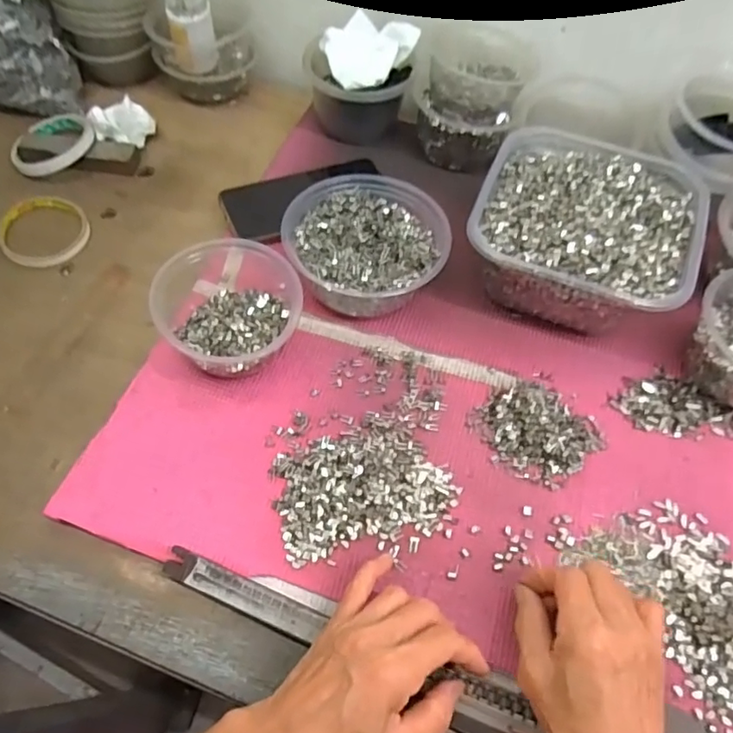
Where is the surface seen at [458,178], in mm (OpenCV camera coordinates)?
(92, -190, 612)

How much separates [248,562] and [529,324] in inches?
12.27

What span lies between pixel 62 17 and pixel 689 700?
32.45 inches

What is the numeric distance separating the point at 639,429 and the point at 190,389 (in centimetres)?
35.5

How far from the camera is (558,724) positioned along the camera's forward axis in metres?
0.29

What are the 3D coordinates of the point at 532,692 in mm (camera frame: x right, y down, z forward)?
(92, 181, 306)

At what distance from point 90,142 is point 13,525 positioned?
40.3cm

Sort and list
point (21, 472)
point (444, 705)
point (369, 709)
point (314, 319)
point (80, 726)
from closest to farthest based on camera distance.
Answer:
point (369, 709), point (444, 705), point (21, 472), point (314, 319), point (80, 726)

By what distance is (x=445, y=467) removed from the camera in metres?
0.43

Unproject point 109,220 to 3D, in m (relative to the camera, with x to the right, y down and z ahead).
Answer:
(-0.254, -0.142, 0.559)

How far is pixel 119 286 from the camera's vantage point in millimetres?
512

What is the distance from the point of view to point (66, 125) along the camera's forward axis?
0.63 metres

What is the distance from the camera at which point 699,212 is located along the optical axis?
49.1 cm

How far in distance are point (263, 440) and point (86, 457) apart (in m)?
0.13

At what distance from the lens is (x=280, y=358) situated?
0.47m

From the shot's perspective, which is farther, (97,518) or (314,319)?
(314,319)

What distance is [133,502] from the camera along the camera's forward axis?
39.3cm

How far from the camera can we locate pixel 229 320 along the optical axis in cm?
45.1

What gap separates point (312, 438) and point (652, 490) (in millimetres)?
256

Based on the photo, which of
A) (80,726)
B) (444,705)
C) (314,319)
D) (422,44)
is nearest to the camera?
(444,705)

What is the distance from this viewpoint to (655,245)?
1.581ft

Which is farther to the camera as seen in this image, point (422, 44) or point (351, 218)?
point (422, 44)

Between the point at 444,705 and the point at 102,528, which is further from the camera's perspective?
the point at 102,528
